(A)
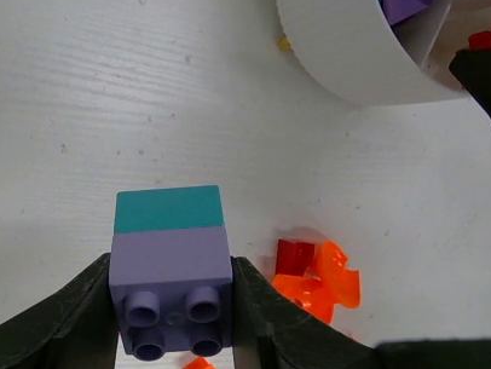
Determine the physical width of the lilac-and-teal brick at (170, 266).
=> 3.2 cm
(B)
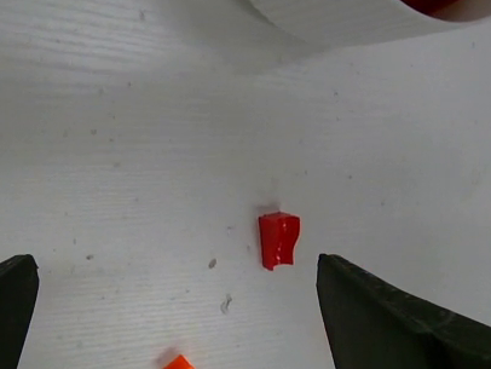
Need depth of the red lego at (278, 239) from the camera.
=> 27.0 cm
